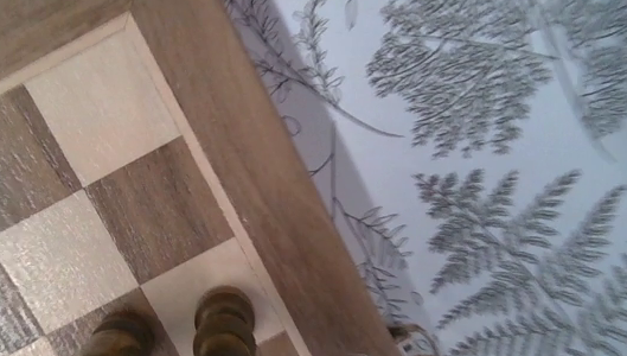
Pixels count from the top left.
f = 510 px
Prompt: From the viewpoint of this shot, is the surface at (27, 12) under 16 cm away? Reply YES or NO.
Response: YES.

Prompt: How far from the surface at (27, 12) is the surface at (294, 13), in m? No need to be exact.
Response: 0.08 m.

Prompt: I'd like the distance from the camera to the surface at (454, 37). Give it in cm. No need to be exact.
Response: 17 cm.

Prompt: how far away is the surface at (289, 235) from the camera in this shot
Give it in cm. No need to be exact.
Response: 14 cm.

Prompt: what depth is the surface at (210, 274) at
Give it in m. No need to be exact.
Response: 0.14 m.

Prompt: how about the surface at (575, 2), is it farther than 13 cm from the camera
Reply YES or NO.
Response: YES.

